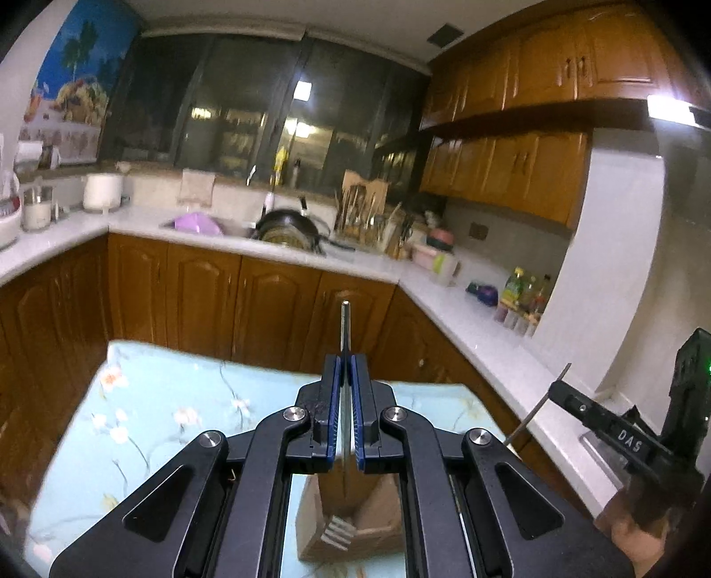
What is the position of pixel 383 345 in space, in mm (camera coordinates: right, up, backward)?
(198, -254, -1288)

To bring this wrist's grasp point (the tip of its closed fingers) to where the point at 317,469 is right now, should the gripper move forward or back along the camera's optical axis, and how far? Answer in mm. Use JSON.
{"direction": "back", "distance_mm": 70}

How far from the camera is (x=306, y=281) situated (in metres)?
1.195

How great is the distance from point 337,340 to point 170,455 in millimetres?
1095

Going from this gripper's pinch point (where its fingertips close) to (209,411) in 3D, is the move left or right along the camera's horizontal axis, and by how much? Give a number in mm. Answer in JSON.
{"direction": "left", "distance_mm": 207}

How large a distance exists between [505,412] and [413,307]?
0.608m

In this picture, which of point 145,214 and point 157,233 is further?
point 145,214

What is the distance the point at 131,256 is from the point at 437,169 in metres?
1.776

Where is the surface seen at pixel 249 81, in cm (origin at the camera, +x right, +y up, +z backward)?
(-62.3, 141.1, -135.6)

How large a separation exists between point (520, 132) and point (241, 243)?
132.7 centimetres

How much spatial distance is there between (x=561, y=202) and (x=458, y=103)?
0.867 metres

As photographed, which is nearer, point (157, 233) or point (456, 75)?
point (157, 233)

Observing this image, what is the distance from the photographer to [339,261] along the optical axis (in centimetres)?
124.3

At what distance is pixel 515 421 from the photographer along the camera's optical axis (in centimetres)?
49.7

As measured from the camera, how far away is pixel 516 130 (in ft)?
2.880

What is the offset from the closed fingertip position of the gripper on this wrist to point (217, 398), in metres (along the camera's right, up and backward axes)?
(-0.206, -0.140, -0.266)

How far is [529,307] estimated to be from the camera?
99.0cm

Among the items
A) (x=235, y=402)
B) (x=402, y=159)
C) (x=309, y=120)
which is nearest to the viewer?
(x=235, y=402)

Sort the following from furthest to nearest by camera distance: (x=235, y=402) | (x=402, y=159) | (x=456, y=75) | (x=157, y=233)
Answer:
1. (x=402, y=159)
2. (x=456, y=75)
3. (x=157, y=233)
4. (x=235, y=402)

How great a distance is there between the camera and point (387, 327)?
1287 mm

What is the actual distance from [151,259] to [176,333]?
38.8cm

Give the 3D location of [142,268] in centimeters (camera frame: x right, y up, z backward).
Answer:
(-91.8, 10.9, -101.8)

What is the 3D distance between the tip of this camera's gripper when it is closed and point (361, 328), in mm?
1217

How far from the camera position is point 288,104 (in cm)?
147.5

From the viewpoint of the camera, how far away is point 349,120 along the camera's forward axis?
1.587m

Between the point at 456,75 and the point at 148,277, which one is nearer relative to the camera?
the point at 148,277

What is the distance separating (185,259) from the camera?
105.0 cm
